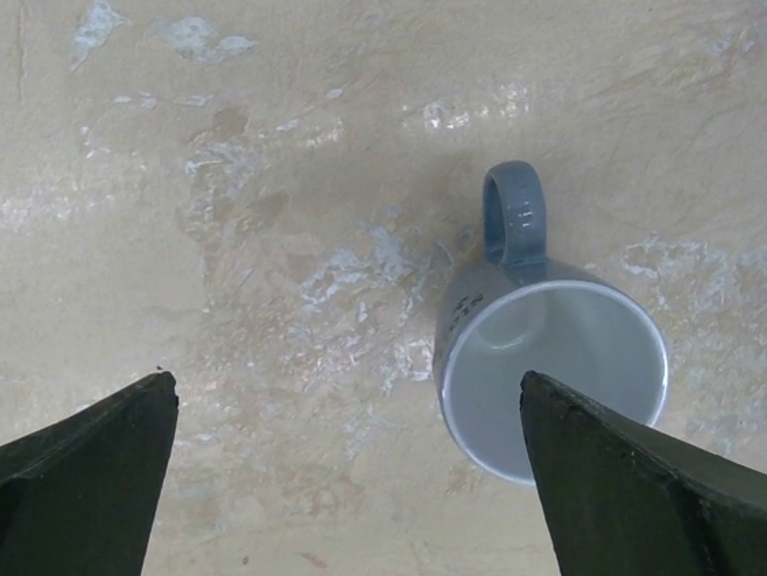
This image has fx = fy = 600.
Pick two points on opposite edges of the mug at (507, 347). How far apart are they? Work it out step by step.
Actual span ≈ 5.8 cm
Opposite edges: (439, 401), (596, 278)
Span in the image = √((596 − 439)² + (401 − 278)²) = 199 px
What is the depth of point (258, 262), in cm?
25.8
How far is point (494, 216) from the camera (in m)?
0.22
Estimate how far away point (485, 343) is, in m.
0.26
